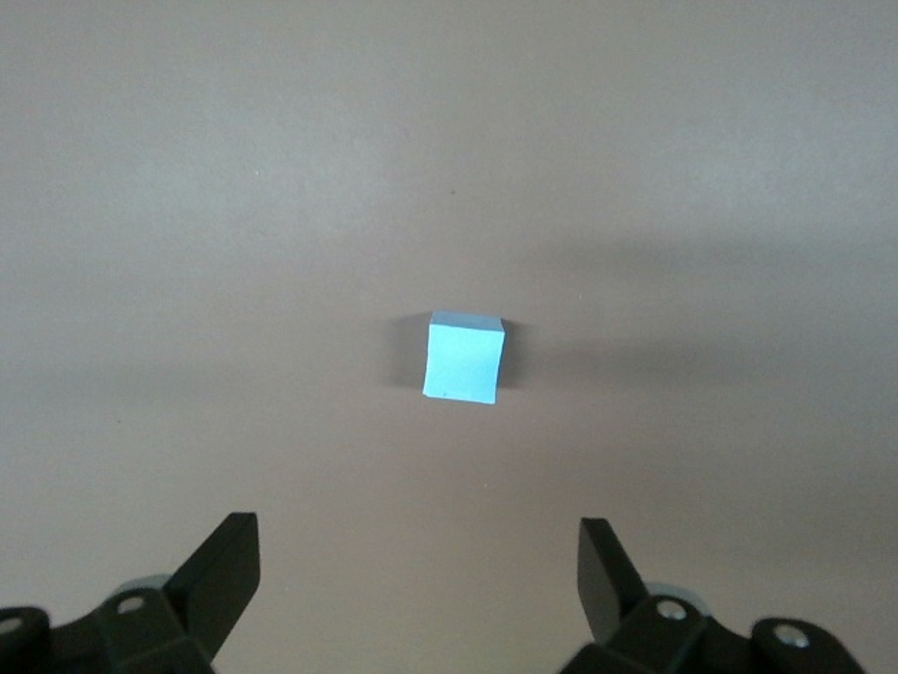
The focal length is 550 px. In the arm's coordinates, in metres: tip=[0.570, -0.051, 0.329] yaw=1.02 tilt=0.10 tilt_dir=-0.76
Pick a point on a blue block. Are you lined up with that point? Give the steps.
Blue block: pixel (466, 343)
Going straight down, the gripper lands at: (447, 358)
Offset right in the image ≈ 0.015 m
Offset up in the image ≈ 0.013 m
Image right, in the arm's axes = (cos(yaw), sin(yaw)) = (cos(1.02), sin(1.02)) = (0.523, 0.852)
Image up, in the arm's axes = (-sin(yaw), cos(yaw)) = (-0.852, 0.523)
Move = offset right · image right + offset up · image up = 0.015 · (0.523, 0.852) + 0.013 · (-0.852, 0.523) = (-0.003, 0.020) m
New position = tip + move = (0.570, -0.051) + (-0.003, 0.020) = (0.567, -0.031) m
Distance to move = √((-0.003)² + 0.020²) = 0.02022 m
Lined up (within 0.02 m)? 0.02022 ≥ 0.02, so no
